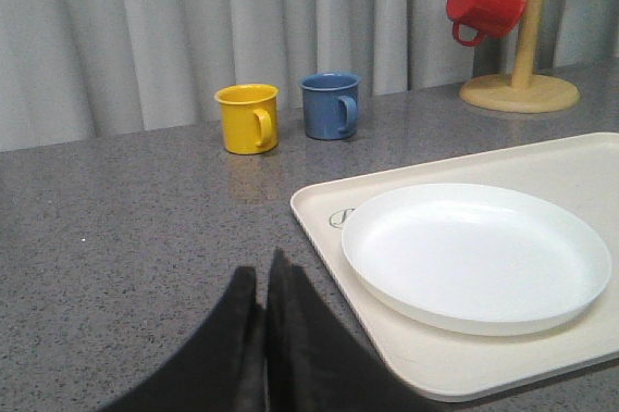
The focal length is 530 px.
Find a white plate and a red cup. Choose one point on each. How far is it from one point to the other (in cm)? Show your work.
White plate: pixel (480, 260), depth ≈ 40.5 cm
Red cup: pixel (486, 0), depth ≈ 65.0 cm
Difference in the image plane ≈ 29.7 cm
Depth difference = 65.0 - 40.5 = 24.5 cm
Total distance = √(difference in the image plane² + depth difference²) = √(29.7² + 24.5²) = 38.5 cm
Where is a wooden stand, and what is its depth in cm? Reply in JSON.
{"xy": [521, 91], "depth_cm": 73.3}
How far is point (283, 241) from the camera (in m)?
0.457
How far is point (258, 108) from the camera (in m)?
0.610
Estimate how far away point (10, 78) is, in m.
0.684
